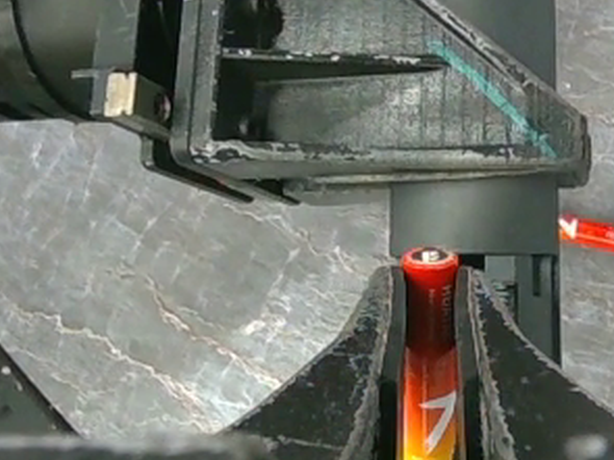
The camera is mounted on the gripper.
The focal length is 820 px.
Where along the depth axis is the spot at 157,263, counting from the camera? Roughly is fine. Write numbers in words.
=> Thirty-nine centimetres.
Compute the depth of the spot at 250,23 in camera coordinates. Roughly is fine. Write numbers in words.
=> Nineteen centimetres.
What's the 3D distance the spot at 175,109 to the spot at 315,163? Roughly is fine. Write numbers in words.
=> Three centimetres.
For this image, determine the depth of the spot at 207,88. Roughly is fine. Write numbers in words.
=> Eighteen centimetres.
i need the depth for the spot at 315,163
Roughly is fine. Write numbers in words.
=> Eighteen centimetres.
